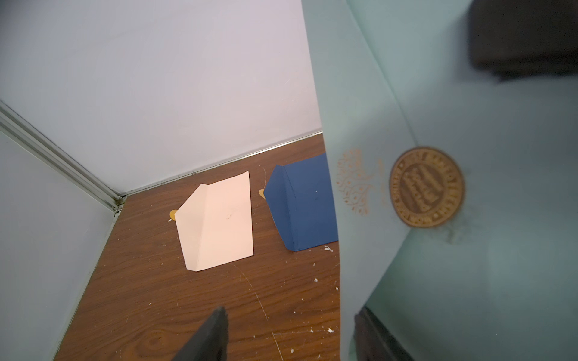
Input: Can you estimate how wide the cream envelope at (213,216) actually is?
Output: ~147 millimeters
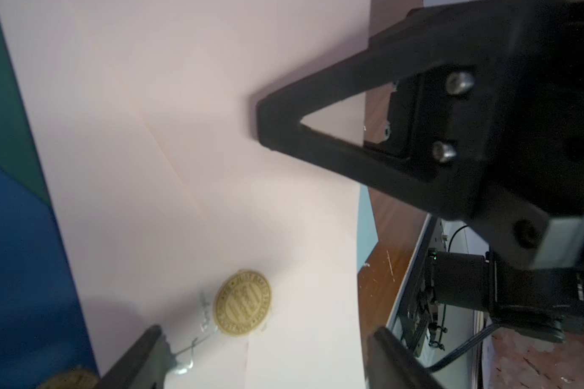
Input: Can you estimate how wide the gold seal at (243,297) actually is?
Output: ~30 millimeters
